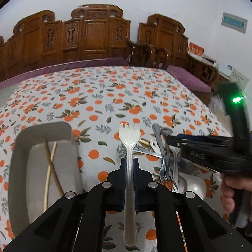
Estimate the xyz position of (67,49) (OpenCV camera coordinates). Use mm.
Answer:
(-580, -755, 890)

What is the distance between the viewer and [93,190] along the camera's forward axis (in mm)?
67

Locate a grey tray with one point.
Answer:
(21, 155)

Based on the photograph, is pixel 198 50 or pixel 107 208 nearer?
pixel 107 208

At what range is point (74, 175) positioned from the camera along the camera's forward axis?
181 mm

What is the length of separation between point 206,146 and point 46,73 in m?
1.094

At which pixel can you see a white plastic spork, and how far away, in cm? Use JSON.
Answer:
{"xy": [127, 133], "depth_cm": 14.9}

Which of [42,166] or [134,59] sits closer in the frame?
[42,166]

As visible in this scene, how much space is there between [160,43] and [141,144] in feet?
4.517

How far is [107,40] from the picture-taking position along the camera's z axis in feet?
3.178

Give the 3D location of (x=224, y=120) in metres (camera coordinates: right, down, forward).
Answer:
(1.463, -0.105, 1.332)

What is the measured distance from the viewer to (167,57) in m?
0.691

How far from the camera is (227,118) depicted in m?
1.289

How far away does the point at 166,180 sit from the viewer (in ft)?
0.643

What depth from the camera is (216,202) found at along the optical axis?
0.160 meters

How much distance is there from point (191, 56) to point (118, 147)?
1.548 metres

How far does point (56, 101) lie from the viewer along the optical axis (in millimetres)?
321

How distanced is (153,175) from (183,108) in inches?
10.99

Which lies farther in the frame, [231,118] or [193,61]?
[193,61]
